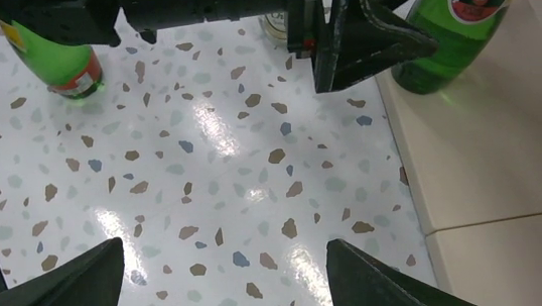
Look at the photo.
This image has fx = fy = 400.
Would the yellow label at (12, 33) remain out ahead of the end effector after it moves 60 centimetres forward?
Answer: No
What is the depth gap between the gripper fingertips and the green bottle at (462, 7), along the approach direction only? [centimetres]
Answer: 21 centimetres
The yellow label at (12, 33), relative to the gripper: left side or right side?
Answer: Left
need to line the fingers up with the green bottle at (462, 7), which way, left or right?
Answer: Right
